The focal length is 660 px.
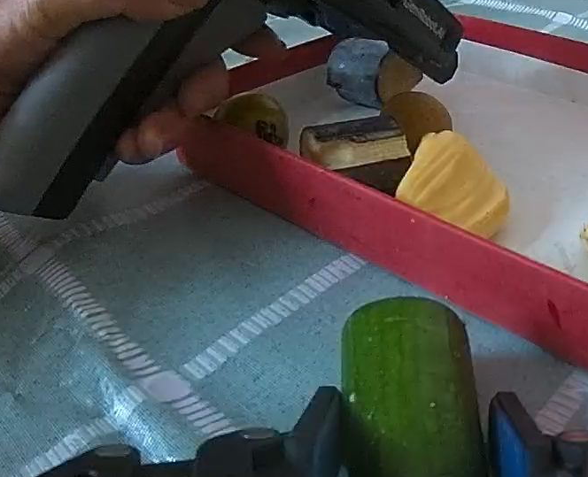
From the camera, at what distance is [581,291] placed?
156mm

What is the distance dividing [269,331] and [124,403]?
51 mm

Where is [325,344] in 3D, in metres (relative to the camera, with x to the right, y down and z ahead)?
(0.009, 0.032, 0.199)

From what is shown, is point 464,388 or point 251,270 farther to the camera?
point 251,270

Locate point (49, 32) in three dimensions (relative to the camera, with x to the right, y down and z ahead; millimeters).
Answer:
(-82, -66, 198)

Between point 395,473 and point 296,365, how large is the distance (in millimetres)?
79

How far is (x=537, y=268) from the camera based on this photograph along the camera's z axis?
0.164 m

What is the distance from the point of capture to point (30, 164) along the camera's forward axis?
0.204m

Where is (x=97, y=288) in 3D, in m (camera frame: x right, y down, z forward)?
(-0.071, 0.017, 0.230)

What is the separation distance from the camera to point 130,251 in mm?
248

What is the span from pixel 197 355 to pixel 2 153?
0.092 m

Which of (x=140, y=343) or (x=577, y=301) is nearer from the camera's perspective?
(x=577, y=301)

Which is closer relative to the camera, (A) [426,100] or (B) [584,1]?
(A) [426,100]

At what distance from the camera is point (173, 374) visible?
193 mm

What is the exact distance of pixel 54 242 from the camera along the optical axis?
25.6cm

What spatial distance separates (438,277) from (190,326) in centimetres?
8.1

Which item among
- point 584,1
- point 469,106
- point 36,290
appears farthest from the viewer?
point 584,1

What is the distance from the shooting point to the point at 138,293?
22.6 centimetres

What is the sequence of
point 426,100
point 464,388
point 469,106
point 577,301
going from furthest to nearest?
point 469,106 > point 426,100 > point 577,301 > point 464,388

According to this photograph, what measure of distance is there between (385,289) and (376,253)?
0.013 meters

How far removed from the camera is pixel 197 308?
0.218 meters

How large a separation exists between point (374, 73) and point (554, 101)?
0.117m

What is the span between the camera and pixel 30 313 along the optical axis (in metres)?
0.220
